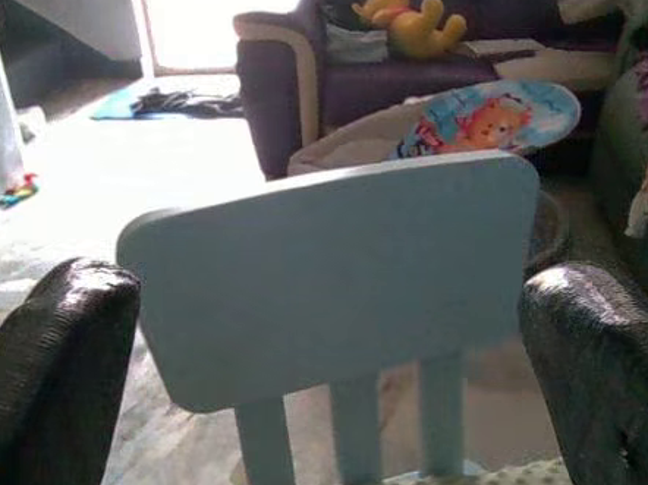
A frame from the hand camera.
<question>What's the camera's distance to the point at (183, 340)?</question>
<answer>46.3 cm.</answer>
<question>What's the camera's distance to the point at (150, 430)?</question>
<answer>98.0 cm.</answer>
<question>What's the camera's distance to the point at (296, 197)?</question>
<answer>46.0 cm.</answer>
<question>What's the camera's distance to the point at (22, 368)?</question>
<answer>6.6 cm.</answer>
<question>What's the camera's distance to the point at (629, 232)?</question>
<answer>106.6 cm.</answer>
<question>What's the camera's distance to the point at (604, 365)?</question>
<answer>8.0 cm.</answer>
